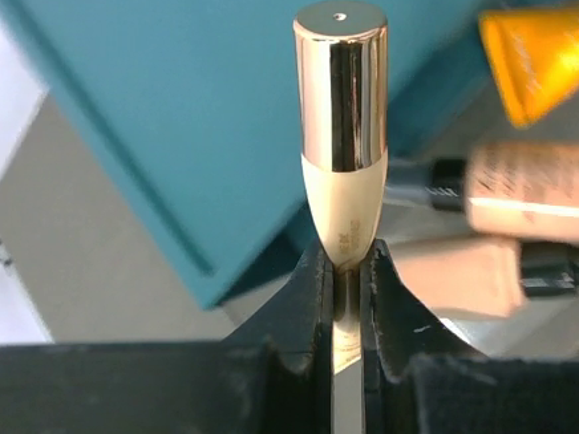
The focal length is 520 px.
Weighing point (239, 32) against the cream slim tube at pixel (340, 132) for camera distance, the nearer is the cream slim tube at pixel (340, 132).
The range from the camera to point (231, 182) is 21cm.
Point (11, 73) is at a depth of 51cm.
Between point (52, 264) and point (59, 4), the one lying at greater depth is point (52, 264).
